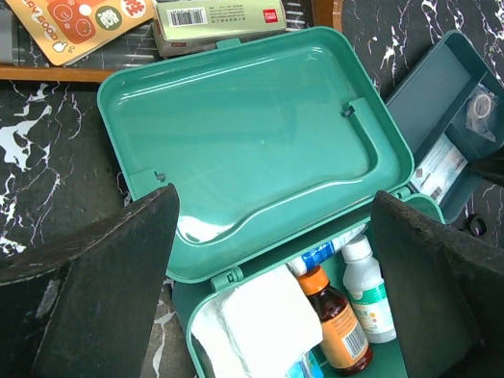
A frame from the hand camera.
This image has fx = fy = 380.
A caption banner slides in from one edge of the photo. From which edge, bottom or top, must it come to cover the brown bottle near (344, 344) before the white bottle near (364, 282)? bottom
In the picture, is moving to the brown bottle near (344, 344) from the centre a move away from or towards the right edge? towards
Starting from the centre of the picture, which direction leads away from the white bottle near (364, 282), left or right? left
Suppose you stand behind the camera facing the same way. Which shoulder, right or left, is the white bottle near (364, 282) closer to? right
